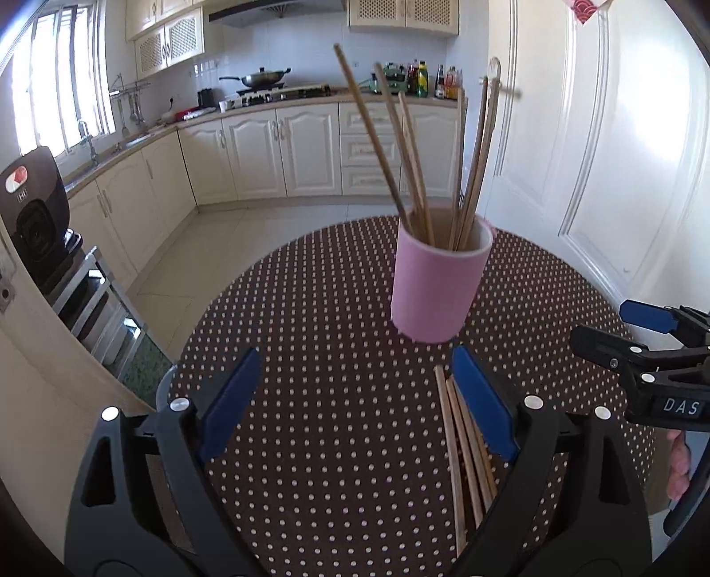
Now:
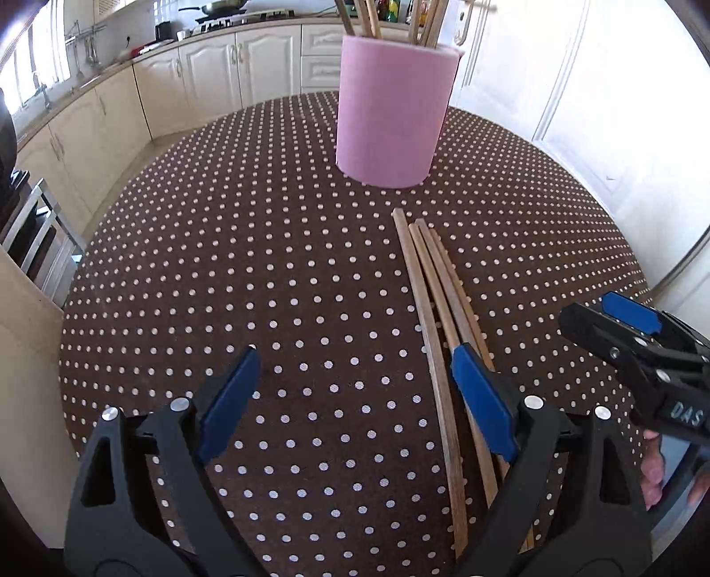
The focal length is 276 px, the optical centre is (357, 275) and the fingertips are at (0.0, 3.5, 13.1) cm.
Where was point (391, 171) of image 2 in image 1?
[436, 333]
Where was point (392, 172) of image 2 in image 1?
[436, 334]
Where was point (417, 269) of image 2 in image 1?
[449, 416]
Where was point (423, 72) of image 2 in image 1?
[463, 271]
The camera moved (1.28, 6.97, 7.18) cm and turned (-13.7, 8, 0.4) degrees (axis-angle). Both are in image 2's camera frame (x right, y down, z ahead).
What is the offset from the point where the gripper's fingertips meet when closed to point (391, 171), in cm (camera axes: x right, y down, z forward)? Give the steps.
Same point in image 1: (436, 333)
Lens distortion: too large to triangulate
Depth: about 19.3 cm
Right of the camera: about 2.5 cm
Down from the camera: about -7.7 cm
Offset = (right, down, depth) - fingertips = (2.5, -7.7, 19.3) - (0.0, 3.5, 13.1) = (2.5, -11.2, 6.2) cm
Is that point where the fingertips would close? no
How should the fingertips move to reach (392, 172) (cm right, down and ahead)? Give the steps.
Same point in image 1: (436, 334)
Lens distortion: too large to triangulate
Depth: about 19.4 cm
Right of the camera: about 2.6 cm
Down from the camera: about -7.6 cm
Offset = (right, down, depth) - fingertips = (2.6, -7.6, 19.4) - (0.0, 3.5, 13.1) = (2.6, -11.1, 6.3) cm
Is that point where the fingertips would close? no
